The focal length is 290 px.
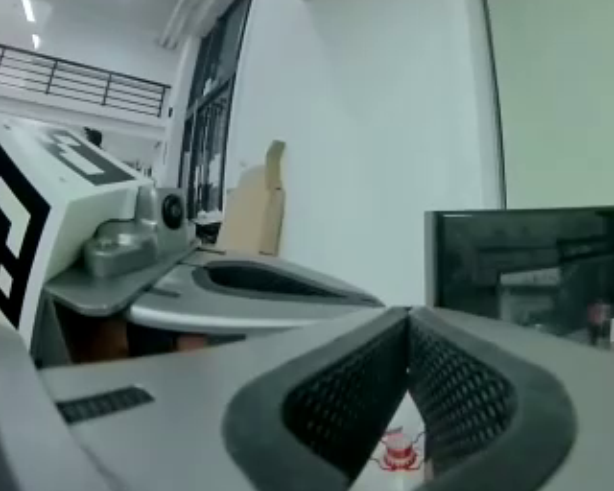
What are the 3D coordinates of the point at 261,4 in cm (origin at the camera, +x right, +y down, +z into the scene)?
(-65.5, -239.5, 244.7)

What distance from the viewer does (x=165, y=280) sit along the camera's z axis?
136 millimetres

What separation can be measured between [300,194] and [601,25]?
1794 mm

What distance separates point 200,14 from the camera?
4.68 m

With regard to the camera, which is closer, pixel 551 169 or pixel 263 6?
pixel 551 169

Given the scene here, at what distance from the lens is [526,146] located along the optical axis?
851 millimetres

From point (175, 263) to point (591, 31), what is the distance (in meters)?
1.41

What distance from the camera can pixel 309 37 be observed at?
1718mm

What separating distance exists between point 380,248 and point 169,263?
122.4 cm

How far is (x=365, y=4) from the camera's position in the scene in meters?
1.28

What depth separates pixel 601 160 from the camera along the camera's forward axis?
63.5 centimetres

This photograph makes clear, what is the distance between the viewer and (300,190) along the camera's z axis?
5.948 ft

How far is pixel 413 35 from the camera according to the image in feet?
3.42

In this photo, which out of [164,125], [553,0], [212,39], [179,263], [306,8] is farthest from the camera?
[164,125]

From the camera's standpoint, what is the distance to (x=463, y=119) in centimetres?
88.0

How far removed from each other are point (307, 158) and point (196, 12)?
218.03 inches

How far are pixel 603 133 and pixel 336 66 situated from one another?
1.44 meters

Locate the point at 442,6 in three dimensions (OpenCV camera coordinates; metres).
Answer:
(0.539, -1.049, 0.894)

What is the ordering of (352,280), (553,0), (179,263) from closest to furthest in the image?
(179,263)
(553,0)
(352,280)

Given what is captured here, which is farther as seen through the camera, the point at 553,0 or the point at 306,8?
the point at 306,8

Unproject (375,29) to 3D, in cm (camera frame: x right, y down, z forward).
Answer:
(29.7, -113.5, 123.5)

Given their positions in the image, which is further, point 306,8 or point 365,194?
point 306,8

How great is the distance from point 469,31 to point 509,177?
2.083 ft
